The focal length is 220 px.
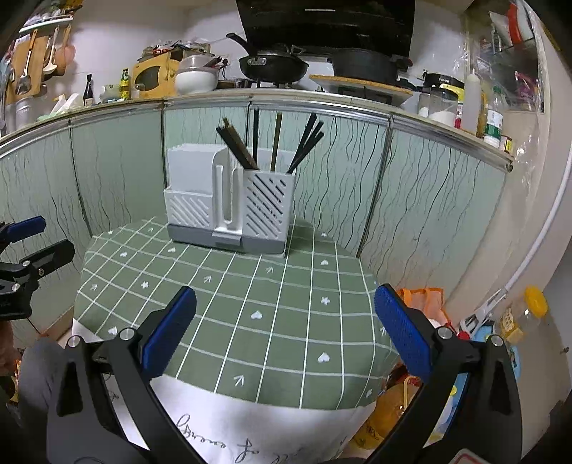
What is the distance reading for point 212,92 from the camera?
0.661 meters

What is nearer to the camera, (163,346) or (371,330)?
(163,346)

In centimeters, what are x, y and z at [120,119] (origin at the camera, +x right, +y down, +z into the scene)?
(-62.3, -41.7, 58.7)

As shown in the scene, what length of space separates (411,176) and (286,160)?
39.4cm

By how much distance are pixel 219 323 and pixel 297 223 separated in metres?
0.323

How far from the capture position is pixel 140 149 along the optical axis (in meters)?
0.740

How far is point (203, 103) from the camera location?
68.8 cm

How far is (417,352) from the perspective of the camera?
0.063m

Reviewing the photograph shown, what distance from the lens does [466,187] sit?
18.98 inches

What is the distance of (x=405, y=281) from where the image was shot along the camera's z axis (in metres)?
0.692

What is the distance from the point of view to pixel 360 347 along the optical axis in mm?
255

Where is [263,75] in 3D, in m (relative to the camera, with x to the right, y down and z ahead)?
(-0.087, -0.663, 0.779)

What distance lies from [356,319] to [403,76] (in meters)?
1.189

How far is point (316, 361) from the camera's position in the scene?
238mm

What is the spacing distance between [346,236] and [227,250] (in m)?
0.449

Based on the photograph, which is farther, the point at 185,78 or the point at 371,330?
the point at 185,78

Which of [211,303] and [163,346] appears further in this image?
[211,303]

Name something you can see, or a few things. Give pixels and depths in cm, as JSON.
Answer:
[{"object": "holder", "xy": [229, 211], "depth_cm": 38.1}]
